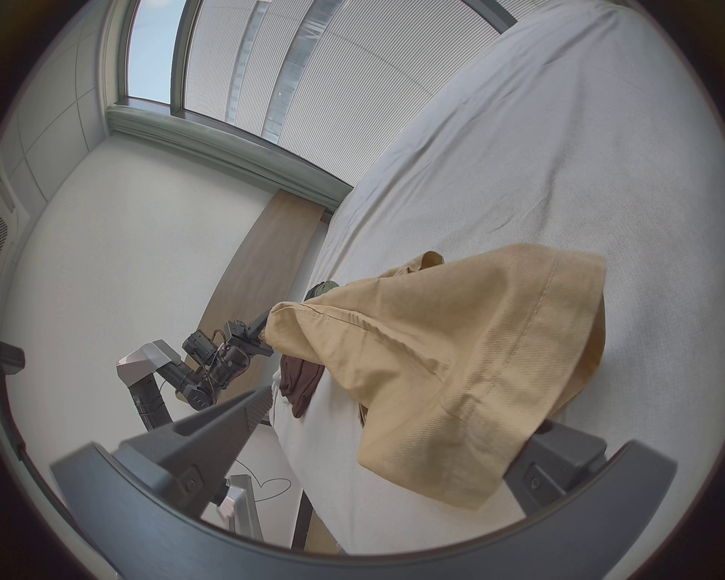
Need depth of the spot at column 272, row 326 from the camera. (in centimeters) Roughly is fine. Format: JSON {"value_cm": 31}
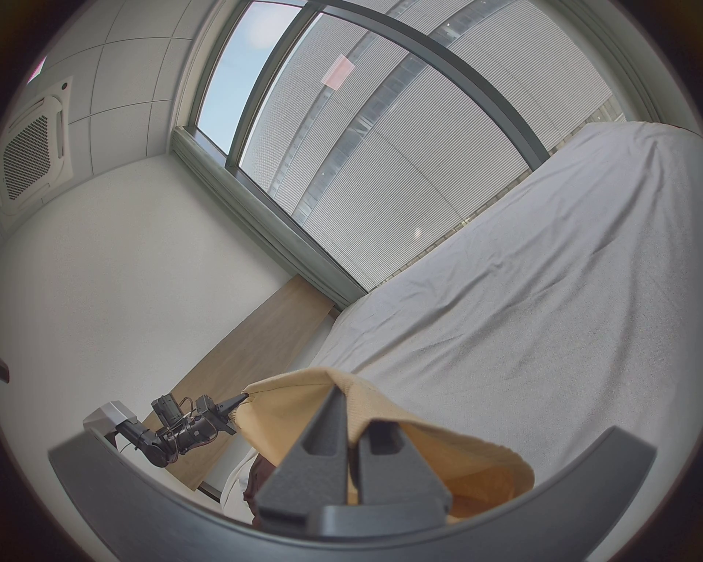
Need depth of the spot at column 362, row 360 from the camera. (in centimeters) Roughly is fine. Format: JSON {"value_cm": 65}
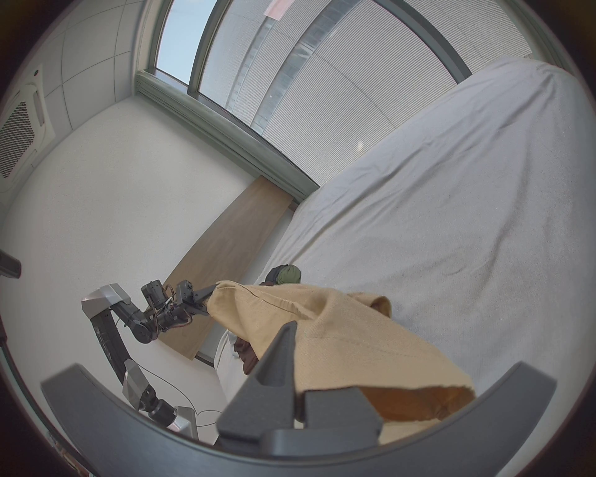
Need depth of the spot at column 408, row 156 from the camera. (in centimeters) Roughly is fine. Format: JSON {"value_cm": 47}
